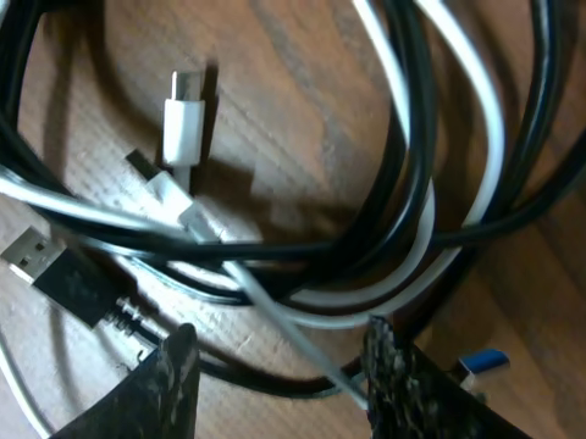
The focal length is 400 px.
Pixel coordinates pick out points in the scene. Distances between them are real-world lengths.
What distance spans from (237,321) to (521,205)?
79 mm

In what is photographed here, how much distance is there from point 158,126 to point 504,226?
3.51 inches

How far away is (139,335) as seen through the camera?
118 millimetres

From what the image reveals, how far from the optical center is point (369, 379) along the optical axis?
8.4cm

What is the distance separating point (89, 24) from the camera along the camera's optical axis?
102 mm

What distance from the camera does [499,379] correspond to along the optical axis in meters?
0.108

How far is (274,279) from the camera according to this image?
9.5 centimetres

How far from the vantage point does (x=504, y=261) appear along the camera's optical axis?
10.1 cm

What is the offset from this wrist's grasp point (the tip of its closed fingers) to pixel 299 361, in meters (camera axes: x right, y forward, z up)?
(0.007, 0.021, -0.007)

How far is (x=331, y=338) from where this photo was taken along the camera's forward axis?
113 mm

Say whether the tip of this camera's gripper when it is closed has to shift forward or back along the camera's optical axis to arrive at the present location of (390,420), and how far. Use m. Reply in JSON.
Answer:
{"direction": "back", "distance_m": 0.023}

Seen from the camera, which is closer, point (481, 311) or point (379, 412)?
point (379, 412)

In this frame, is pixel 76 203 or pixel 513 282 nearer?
pixel 76 203

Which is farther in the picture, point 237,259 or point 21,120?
point 21,120

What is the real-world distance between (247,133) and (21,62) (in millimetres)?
57

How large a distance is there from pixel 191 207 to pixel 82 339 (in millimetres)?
73

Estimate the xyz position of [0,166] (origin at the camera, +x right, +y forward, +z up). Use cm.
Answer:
(-6.4, 8.2, 1.2)

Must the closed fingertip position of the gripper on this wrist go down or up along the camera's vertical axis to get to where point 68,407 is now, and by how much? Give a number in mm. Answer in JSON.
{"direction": "down", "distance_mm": 32}

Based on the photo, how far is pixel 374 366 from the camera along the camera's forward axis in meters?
0.081

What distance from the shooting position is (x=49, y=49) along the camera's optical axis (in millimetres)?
105

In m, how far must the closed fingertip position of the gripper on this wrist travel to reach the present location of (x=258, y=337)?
0.022

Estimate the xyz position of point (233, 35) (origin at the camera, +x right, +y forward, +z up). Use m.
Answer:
(-0.015, 0.098, 0.046)

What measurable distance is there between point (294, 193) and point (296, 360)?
0.162 feet

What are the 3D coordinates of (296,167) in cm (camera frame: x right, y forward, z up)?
(0.1, 10.3, 1.3)

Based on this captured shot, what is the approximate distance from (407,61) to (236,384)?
100mm
